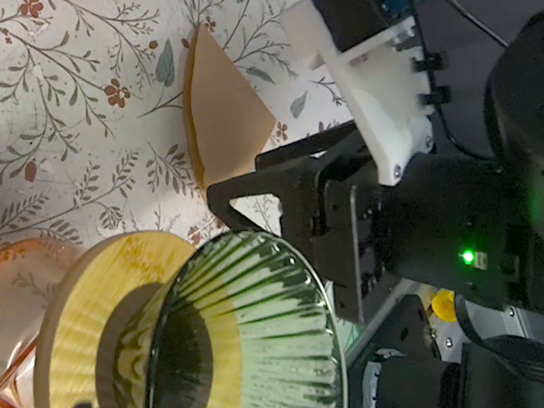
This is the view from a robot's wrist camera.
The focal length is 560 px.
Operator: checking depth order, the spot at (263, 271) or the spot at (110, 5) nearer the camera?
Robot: the spot at (263, 271)
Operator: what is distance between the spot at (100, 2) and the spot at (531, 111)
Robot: 25 centimeters
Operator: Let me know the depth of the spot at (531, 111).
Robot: 20 centimeters
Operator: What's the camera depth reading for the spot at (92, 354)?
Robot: 21 centimeters
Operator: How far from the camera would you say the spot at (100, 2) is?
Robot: 34 centimeters
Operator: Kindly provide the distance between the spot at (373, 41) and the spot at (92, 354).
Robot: 17 centimeters
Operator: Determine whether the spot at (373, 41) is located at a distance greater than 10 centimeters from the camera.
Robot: yes
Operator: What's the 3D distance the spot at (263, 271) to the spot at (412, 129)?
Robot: 11 centimeters
